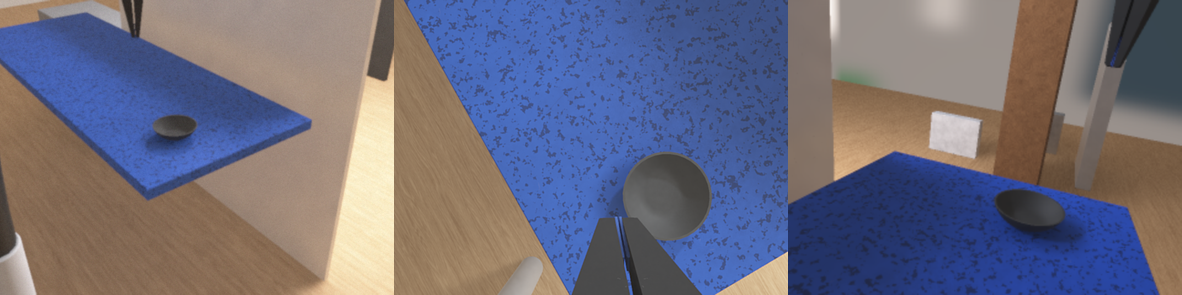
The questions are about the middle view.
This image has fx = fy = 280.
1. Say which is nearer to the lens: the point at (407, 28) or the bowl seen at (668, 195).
bowl seen at (668, 195)
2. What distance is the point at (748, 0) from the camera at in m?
0.386
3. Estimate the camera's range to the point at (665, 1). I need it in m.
0.388
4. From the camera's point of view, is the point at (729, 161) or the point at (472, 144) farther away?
point at (472, 144)
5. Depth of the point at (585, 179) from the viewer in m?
0.377
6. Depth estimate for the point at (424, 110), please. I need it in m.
1.117
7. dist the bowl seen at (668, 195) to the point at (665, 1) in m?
0.271
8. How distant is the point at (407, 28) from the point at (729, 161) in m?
1.316
